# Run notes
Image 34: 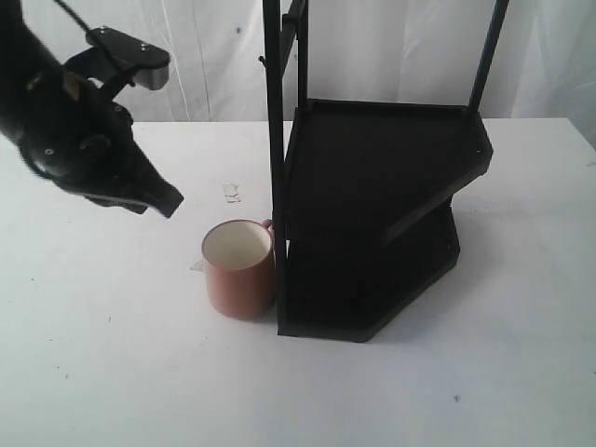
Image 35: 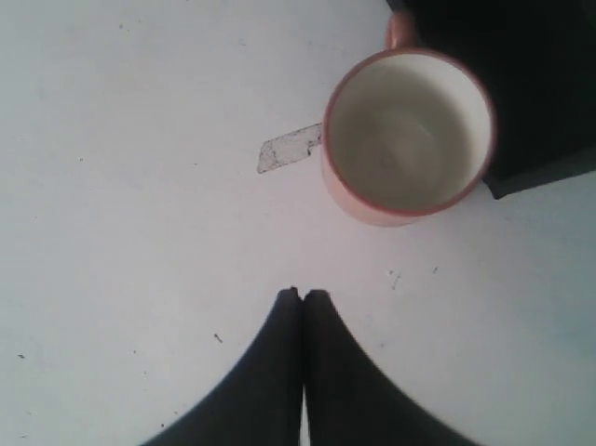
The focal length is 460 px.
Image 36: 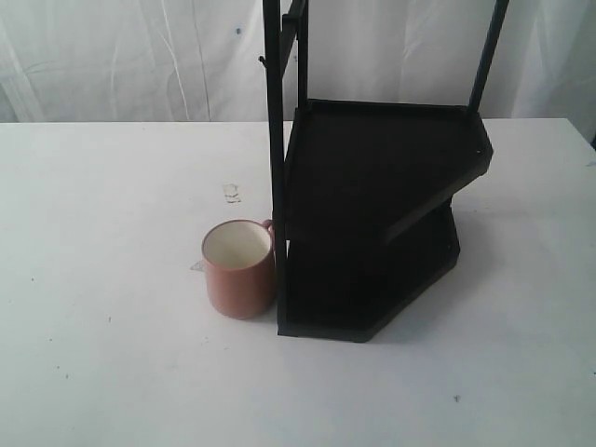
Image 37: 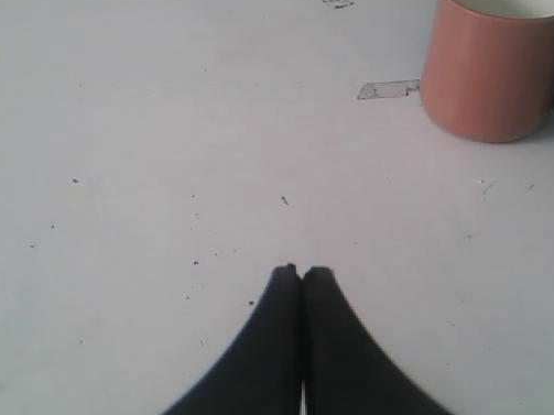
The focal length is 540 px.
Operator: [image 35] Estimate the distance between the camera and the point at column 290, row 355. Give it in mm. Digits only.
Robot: 85
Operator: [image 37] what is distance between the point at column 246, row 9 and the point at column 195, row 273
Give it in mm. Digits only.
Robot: 304
